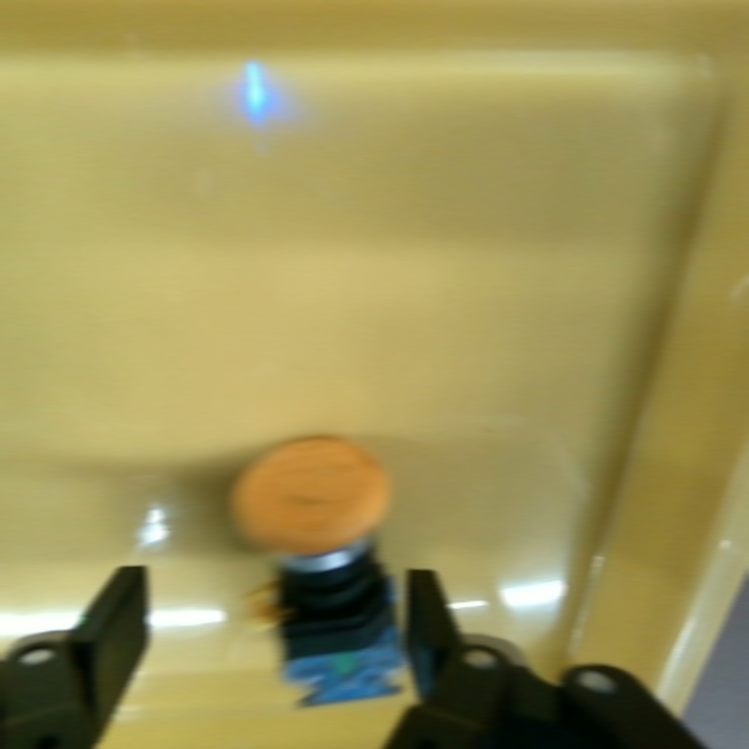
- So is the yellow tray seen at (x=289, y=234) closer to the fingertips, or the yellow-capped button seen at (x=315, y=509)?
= yellow-capped button
